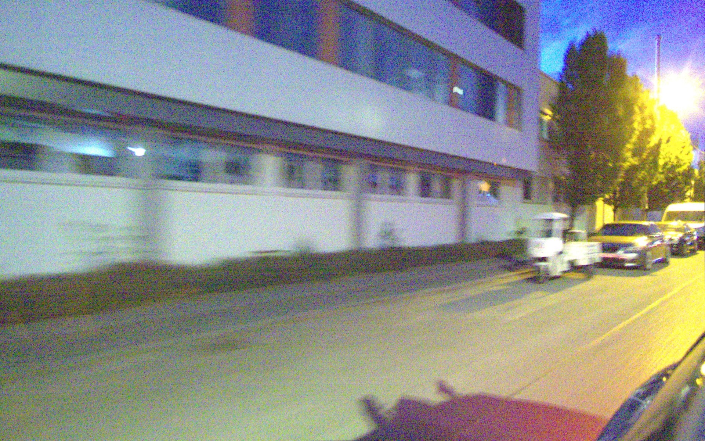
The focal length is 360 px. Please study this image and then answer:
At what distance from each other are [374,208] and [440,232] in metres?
3.63

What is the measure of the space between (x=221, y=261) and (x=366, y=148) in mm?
4959

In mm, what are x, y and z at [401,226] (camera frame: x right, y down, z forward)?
(1859, 346, 12527)

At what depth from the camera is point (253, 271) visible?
7.04m

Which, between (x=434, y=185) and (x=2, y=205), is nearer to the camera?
(x=2, y=205)

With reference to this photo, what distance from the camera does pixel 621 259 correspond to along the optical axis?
10.9 m

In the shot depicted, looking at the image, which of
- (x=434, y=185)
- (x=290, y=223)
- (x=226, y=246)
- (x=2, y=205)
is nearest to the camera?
(x=2, y=205)

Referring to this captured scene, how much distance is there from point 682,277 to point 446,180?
777 centimetres

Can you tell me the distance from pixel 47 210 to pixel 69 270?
1098 millimetres

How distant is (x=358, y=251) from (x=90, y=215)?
6376mm

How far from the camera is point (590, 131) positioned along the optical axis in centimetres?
1733

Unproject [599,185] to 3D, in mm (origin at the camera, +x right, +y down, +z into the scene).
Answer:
(12154, -1430, 17592)

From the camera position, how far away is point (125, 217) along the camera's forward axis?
23.8 feet

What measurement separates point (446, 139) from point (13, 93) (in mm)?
10939

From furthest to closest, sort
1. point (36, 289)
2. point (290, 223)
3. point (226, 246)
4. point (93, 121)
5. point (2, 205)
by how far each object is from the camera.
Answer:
point (290, 223)
point (226, 246)
point (93, 121)
point (2, 205)
point (36, 289)

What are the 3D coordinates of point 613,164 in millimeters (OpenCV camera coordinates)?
(12665, -2376, 17402)

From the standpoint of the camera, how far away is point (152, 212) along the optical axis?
7.11 meters

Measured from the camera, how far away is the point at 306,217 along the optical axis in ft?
32.9

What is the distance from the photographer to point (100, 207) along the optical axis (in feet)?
22.9

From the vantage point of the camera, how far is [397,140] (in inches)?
429

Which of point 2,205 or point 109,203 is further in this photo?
point 109,203

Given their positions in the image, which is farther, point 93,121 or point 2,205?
point 93,121

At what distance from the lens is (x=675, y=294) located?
721 cm
